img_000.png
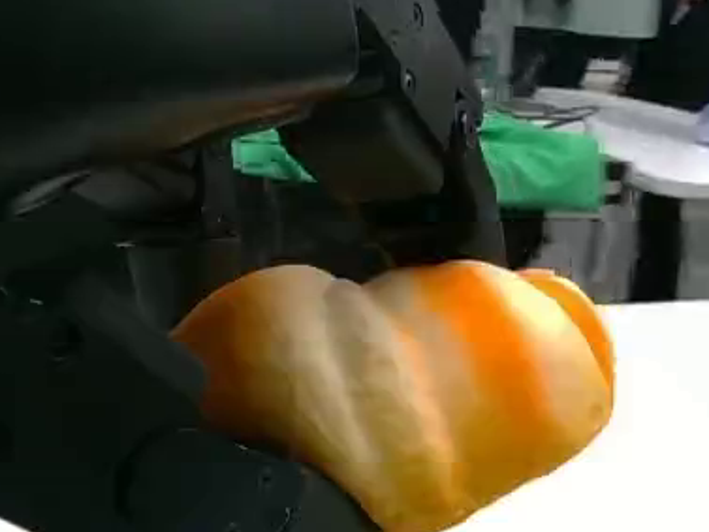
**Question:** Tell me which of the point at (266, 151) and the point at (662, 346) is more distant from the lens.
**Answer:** the point at (266, 151)

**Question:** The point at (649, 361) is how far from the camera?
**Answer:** 0.486 m

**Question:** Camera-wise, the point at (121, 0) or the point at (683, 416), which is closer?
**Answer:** the point at (121, 0)

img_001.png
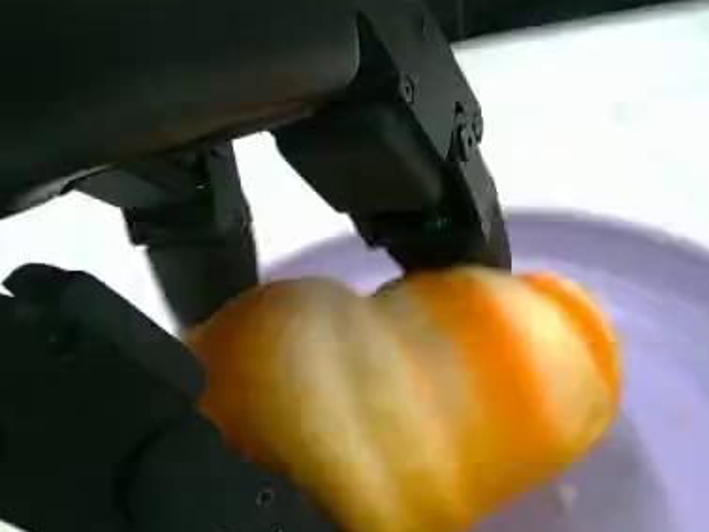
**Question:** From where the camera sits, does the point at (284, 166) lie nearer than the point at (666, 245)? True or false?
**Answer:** false

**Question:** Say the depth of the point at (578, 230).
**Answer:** 0.251 m

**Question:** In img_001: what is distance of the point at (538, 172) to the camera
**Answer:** 0.341 m

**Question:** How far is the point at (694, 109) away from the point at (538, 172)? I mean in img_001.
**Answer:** 0.096 m

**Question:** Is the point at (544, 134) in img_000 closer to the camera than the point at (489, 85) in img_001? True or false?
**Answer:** false

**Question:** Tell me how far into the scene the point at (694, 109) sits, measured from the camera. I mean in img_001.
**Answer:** 0.367 m

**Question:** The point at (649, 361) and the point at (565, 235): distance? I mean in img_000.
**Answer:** 0.265 m

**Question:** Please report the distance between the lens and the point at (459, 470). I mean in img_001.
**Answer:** 0.127 m

